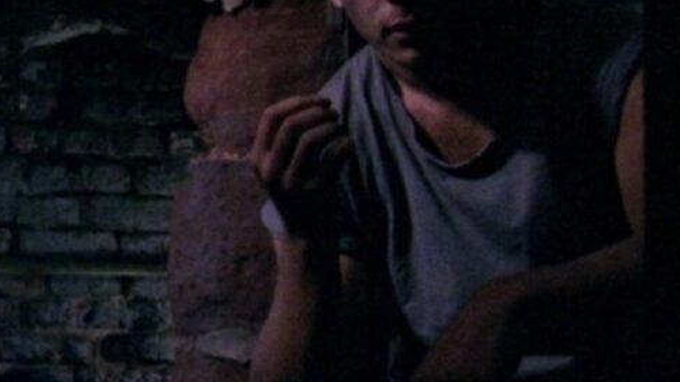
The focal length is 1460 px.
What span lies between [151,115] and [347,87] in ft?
4.89

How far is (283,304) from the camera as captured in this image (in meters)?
2.32

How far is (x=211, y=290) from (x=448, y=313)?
0.54 metres

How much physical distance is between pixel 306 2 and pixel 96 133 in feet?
4.13

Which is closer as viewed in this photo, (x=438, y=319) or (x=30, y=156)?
(x=438, y=319)

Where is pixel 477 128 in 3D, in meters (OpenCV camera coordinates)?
(0.22, -0.10, 2.40)

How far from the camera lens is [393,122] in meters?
2.39

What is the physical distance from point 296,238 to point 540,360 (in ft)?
1.38

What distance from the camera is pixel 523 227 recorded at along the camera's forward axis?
229 centimetres

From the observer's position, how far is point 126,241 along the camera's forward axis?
3.84m

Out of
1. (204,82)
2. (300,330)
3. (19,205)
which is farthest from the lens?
(19,205)

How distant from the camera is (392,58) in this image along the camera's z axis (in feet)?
7.89

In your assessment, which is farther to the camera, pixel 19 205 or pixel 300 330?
pixel 19 205

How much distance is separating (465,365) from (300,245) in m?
0.39

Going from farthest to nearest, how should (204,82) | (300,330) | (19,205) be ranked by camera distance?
(19,205), (204,82), (300,330)

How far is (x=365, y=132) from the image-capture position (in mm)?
2395

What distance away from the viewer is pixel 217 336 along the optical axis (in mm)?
2678

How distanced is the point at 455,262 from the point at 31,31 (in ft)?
5.74

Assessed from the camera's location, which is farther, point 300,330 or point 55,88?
point 55,88

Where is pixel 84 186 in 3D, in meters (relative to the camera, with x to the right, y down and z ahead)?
(-0.67, -0.01, 3.81)

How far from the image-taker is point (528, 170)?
2.31 m

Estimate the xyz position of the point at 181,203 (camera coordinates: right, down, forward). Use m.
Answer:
(-0.30, 0.02, 2.77)

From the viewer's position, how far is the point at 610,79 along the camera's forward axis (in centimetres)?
227
